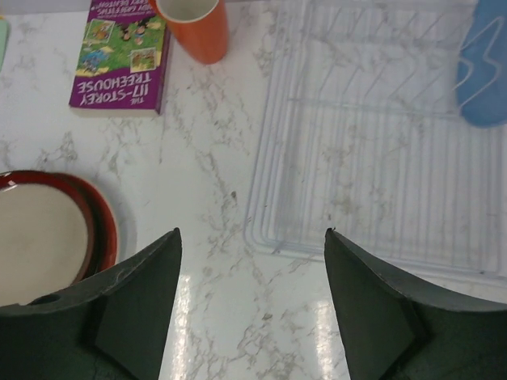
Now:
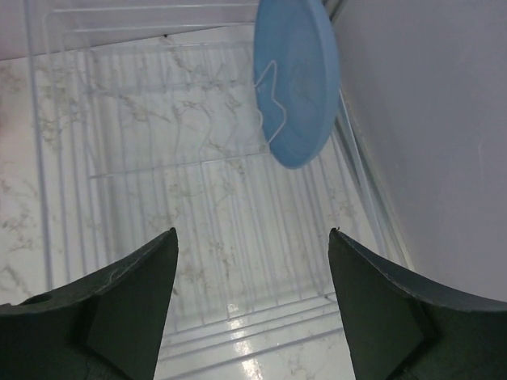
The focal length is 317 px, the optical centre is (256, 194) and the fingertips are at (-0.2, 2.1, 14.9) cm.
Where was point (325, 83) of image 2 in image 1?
out of view
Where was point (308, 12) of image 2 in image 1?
out of view
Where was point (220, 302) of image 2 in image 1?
[367, 241]
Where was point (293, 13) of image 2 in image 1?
out of view
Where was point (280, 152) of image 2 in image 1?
[473, 117]
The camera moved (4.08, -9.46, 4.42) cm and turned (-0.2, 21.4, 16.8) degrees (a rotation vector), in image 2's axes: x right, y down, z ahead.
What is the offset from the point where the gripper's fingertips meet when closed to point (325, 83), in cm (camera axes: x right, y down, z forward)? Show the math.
Match in image 1: out of view, so can't triangulate
Depth by eye ≈ 27.0 cm
Right of the camera = (x − centre x) × depth ÷ focal length = (325 − 256) × 27.0 ÷ 317 = 5.9 cm
Down from the camera = (y − centre y) × depth ÷ focal length = (83 − 194) × 27.0 ÷ 317 = -9.5 cm
From the fingertips = (right, down, depth) − fingertips = (5.9, -9.5, 27.0) − (-0.2, 2.1, 14.9) = (6.1, -11.6, 12.1) cm
If I closed now, would that point be between the fingertips? no
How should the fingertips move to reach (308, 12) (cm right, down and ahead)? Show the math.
Match in image 1: out of view, so can't triangulate
Depth by eye ≈ 27.6 cm
Right of the camera ≈ 4.6 cm
Down from the camera ≈ -16.0 cm
From the fingertips = (right, down, depth) − fingertips = (4.6, -16.0, 27.6) − (-0.2, 2.1, 14.9) = (4.8, -18.1, 12.7) cm
If I closed now, would that point be between the fingertips? no
